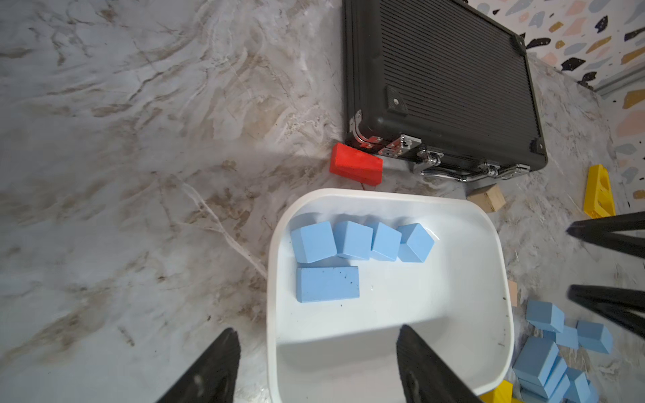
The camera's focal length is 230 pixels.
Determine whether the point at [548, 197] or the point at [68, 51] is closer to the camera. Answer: point at [68, 51]
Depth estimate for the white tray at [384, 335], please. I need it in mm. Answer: 239
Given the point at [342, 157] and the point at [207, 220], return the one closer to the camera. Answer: point at [207, 220]
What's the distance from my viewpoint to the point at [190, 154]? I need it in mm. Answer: 201
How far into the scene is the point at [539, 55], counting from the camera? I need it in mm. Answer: 511
